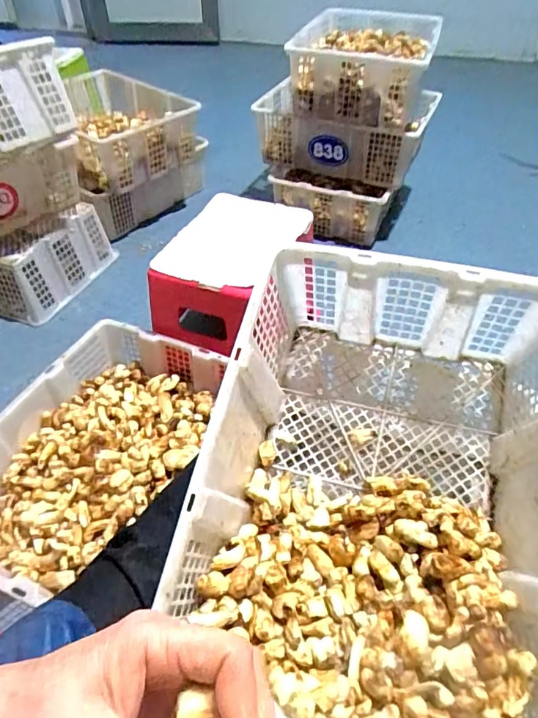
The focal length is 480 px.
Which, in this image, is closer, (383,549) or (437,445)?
(383,549)

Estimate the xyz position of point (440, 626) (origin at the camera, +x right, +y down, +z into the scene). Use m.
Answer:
(0.155, 0.242, 0.434)

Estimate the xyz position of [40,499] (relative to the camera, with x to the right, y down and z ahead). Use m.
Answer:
(-0.372, 0.229, 0.793)

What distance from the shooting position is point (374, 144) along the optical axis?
1198mm

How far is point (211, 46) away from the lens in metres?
2.320

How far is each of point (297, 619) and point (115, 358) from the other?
0.634 metres

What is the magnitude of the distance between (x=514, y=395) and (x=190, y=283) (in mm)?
530

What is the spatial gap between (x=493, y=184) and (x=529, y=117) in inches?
9.08

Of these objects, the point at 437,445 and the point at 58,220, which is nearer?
the point at 437,445

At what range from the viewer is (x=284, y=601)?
0.484 metres

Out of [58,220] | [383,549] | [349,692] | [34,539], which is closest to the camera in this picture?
[349,692]

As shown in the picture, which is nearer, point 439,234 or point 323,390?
point 323,390

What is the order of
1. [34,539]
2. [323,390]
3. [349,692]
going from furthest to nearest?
[34,539] → [323,390] → [349,692]

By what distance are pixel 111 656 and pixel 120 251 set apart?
1.261m

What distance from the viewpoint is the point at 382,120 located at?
115.8cm

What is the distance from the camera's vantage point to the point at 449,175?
5.736 feet

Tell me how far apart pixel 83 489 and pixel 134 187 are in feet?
2.637

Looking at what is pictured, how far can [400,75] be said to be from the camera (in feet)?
3.567

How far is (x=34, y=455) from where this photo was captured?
2.705 ft

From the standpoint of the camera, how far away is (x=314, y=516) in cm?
57.5

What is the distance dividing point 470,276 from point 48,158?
1002 mm

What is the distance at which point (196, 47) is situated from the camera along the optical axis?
7.624 feet

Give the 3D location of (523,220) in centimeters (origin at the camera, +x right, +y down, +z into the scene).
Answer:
(94.8, -51.7, 178.4)
